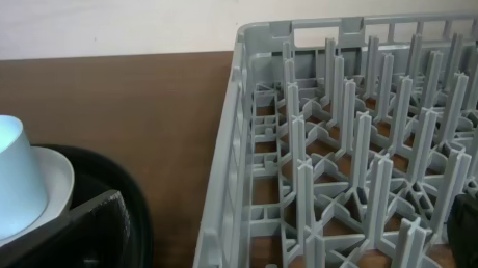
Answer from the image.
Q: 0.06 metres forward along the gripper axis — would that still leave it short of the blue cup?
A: yes
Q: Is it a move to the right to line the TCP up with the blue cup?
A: no
